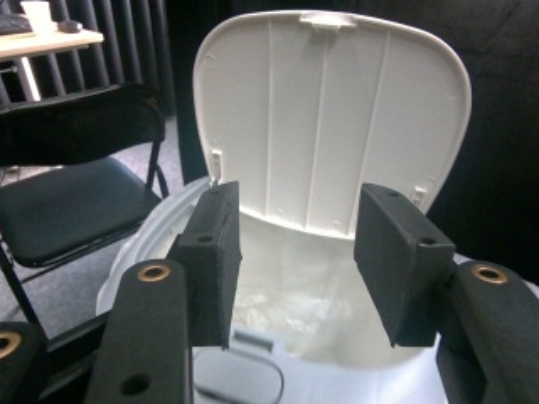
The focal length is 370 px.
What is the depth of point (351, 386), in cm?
15.3
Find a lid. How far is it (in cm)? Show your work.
Location: (332, 90)
Endpoints: (196, 98), (459, 146)
Apparent size = √((459 - 196)² + (146 - 98)²) = 267 px
Actual size ≈ 16.8 cm
Distance = focal length · actual size / apparent size = 370 · 16.8 / 267 = 23.3 cm
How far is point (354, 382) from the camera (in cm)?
15.4
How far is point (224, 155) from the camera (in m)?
0.270
